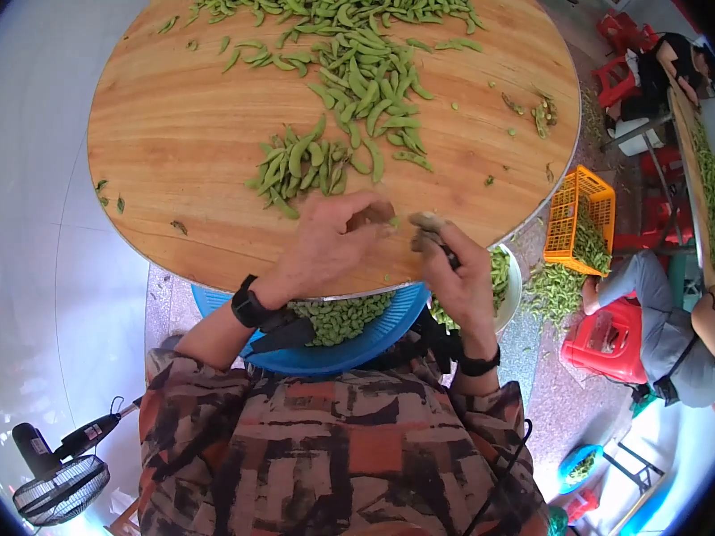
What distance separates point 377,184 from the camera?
0.334 metres

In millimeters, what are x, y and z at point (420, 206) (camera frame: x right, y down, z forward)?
(81, -78, 341)

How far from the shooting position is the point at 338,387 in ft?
1.013

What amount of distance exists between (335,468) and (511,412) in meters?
0.269

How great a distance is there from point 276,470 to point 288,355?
0.758 ft

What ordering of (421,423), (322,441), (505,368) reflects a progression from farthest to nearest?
(505,368)
(421,423)
(322,441)

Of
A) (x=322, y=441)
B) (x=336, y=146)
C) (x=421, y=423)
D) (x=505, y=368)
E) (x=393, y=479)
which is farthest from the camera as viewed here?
(x=505, y=368)

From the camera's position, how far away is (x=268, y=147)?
1.093 ft

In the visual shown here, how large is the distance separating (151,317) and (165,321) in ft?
0.365

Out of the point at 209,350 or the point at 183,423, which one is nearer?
the point at 183,423

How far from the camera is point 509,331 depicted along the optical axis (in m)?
1.087

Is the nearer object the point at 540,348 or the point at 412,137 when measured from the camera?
the point at 412,137

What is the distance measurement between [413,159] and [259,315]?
26.1cm

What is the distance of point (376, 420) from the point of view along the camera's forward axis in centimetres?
25.8

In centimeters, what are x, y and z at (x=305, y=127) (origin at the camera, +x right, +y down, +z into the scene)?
(-6.9, -18.6, 32.7)

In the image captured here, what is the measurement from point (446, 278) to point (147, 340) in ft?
5.094

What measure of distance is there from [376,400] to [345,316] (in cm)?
21.0

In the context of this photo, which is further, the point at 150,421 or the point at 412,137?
the point at 412,137

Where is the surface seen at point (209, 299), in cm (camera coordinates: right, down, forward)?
(-23.8, 5.4, 39.5)

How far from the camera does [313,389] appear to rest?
11.81 inches

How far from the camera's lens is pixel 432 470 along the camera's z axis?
0.195 meters

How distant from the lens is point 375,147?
32.9cm

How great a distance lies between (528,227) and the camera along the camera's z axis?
1.093 metres
